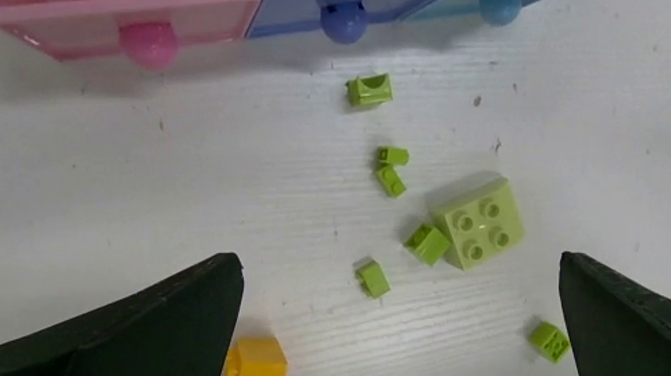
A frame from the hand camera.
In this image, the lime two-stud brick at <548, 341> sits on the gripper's right.
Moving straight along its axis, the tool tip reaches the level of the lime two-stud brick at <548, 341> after 5.0 cm.
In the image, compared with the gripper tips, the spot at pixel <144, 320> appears lower.
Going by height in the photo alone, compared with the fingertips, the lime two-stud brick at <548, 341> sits lower.
